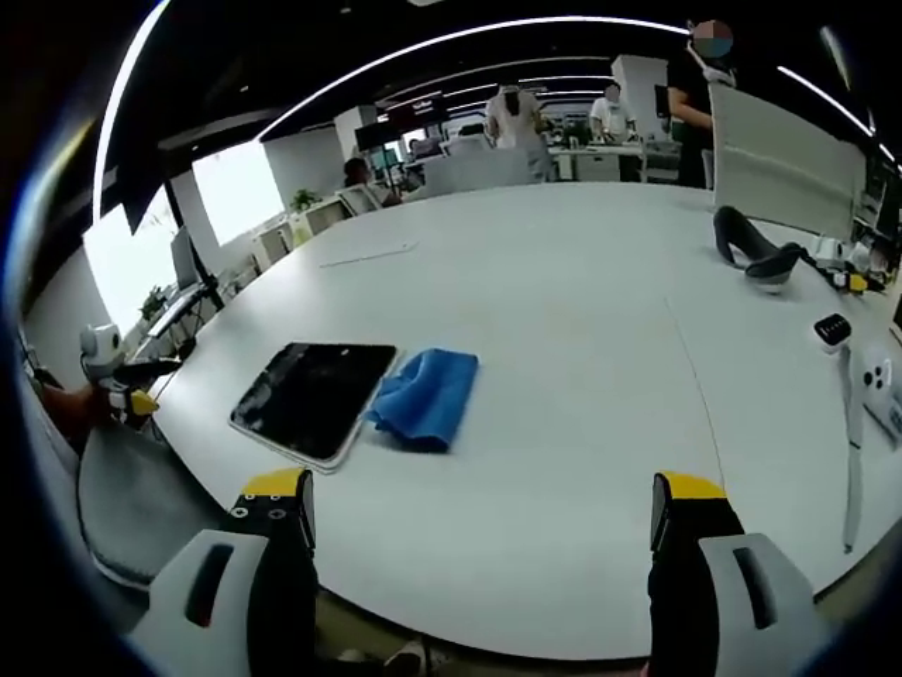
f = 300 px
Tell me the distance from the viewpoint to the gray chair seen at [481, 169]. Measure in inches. about 43.4 inches
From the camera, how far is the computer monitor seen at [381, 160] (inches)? about 136.1 inches
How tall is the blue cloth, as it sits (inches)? about 1.5 inches
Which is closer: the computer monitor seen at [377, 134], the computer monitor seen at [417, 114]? the computer monitor seen at [417, 114]
